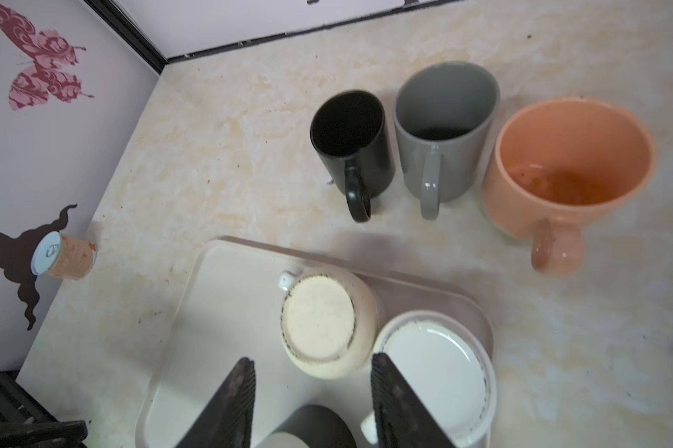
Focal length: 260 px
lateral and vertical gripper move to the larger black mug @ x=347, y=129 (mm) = right 48; up 34
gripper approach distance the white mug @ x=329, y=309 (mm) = 101
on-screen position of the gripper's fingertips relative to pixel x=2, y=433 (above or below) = above
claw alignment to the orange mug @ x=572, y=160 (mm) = right 242; up 23
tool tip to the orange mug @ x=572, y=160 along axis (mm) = 173
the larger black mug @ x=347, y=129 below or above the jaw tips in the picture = above
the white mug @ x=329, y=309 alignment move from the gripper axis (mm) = right 17; down 73
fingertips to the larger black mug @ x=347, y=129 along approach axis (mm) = 268
